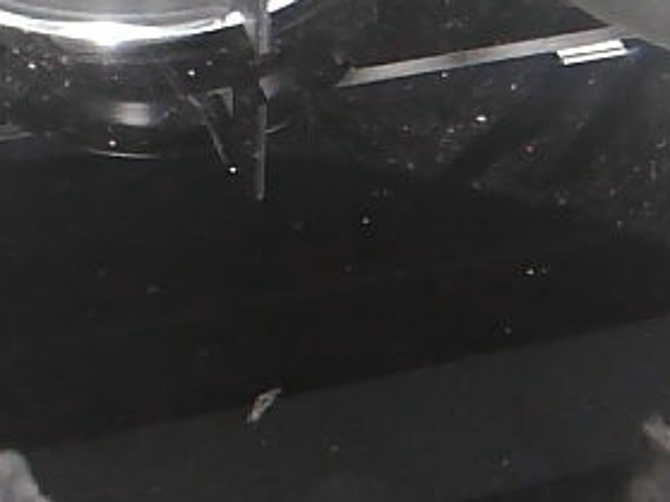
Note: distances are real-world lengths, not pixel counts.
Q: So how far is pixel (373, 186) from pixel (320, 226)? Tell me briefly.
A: Just about 1.8cm.
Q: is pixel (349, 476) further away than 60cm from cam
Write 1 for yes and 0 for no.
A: 0
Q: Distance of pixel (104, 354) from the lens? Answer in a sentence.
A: I'd say 26.9cm.
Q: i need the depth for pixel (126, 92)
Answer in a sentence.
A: It's 30.4cm away.
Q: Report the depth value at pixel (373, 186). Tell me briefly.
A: 29.5cm.
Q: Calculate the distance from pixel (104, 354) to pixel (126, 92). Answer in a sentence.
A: It comes to 7.3cm.
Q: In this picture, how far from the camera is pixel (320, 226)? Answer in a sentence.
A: It's roughly 28.9cm from the lens.
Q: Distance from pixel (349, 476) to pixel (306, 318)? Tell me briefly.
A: ~4.0cm
